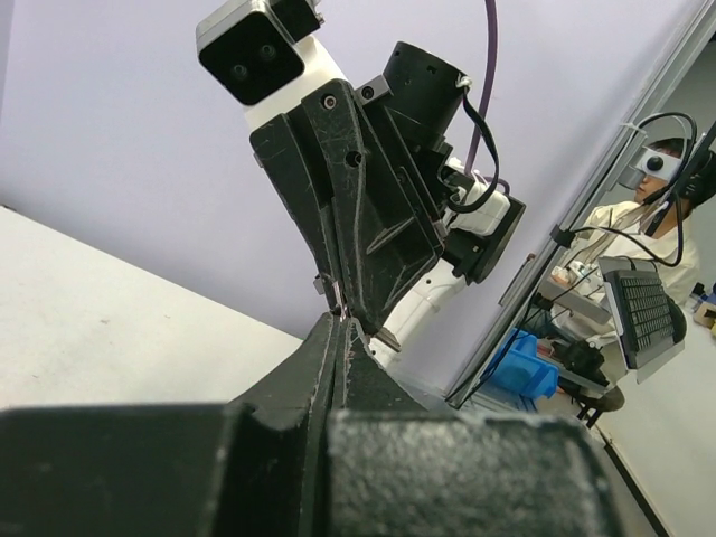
Depth to point (357, 236), please.

about 17.8 centimeters

Distance from camera to point (561, 402): does it exceed 310 centimeters?

nope

Depth of point (712, 431) minus depth of point (19, 399)?

about 168.3 centimeters

I want to know how far point (561, 402) is from point (19, 399).

about 153.3 centimeters

Going by depth from the camera, is point (714, 247) the nearer one relative to point (253, 375)?

nope

